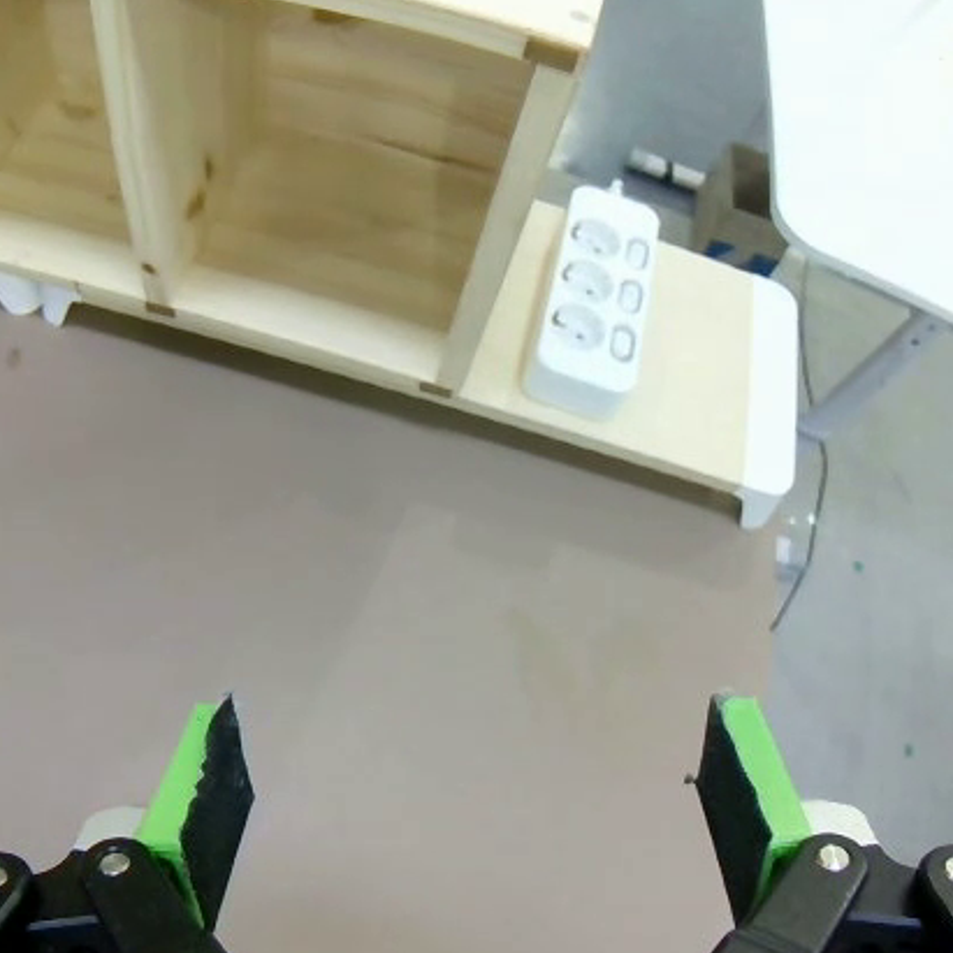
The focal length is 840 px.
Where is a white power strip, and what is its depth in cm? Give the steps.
Location: (587, 346)
Endpoints: (551, 285), (647, 310)
Size in the image = sqrt((647 - 551)**2 + (310 - 285)**2) = 99 px
Actual size ~ 6.9 cm
Depth = focal length * actual size / size in the image = 840 * 6.9 / 99 = 58.5 cm
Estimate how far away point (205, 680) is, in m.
0.50
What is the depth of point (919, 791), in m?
1.49
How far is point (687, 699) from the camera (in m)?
0.55
